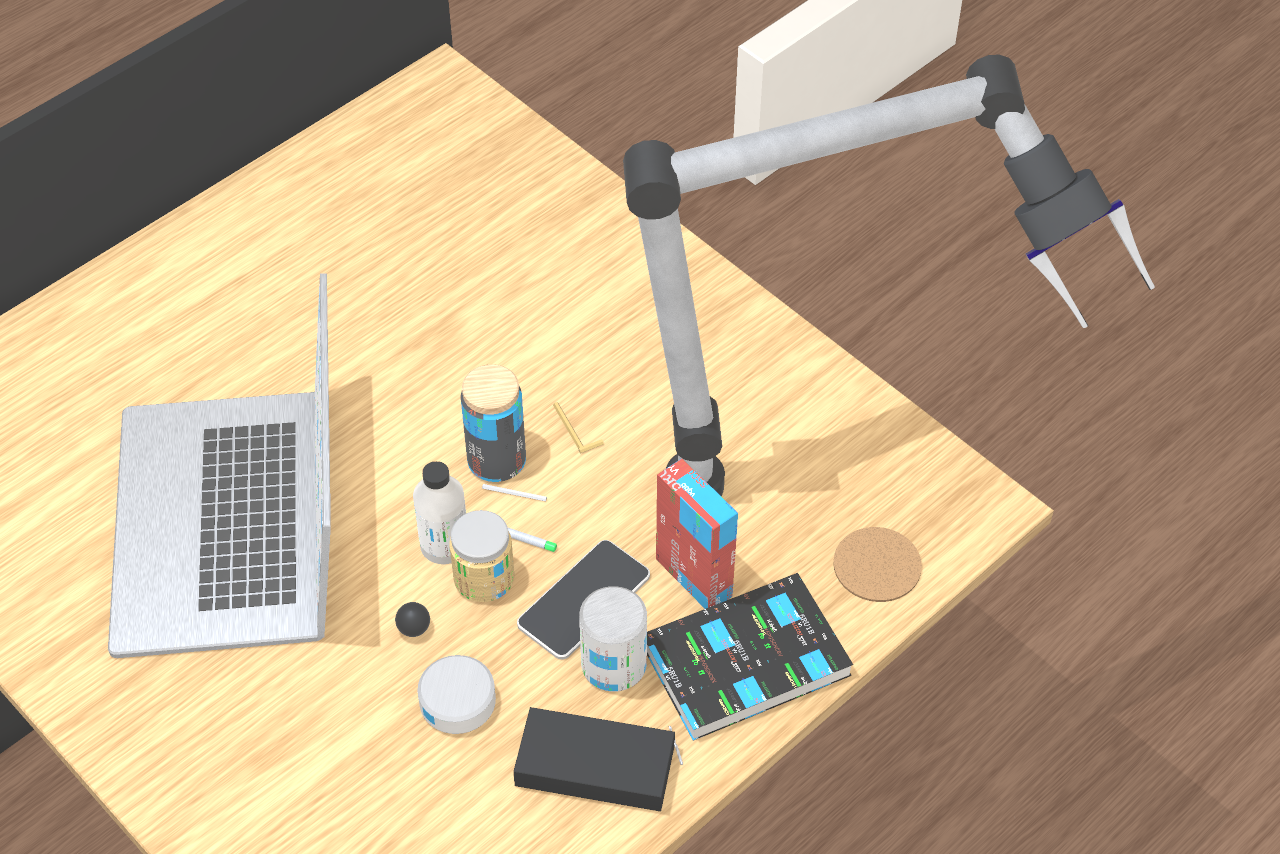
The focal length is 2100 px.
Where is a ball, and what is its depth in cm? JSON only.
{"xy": [412, 619], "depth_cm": 237.2}
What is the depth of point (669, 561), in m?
2.44
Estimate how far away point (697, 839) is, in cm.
318.6
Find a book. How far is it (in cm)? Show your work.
Location: (746, 656)
Edges: (665, 688), (826, 622)
Size in the image = √((826 − 665)² + (688 − 622)²) = 174 px
True size ≈ 20.1 cm
Depth = focal length × true size ÷ size in the image = 2100 × 20.1 ÷ 174 = 242.6 cm
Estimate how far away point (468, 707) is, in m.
2.31
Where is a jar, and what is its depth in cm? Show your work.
Location: (493, 423)
Edges: (463, 425), (523, 420)
Size in the image = √((523 − 463)² + (425 − 420)²) = 60 px
True size ≈ 7.0 cm
Depth = focal length × true size ÷ size in the image = 2100 × 7.0 ÷ 60 = 245.0 cm
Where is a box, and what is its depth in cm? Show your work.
Location: (594, 759)
Edges: (520, 745), (668, 771)
Size in the image = √((668 − 520)² + (771 − 745)²) = 150 px
True size ≈ 16.4 cm
Depth = focal length × true size ÷ size in the image = 2100 × 16.4 ÷ 150 = 229.6 cm
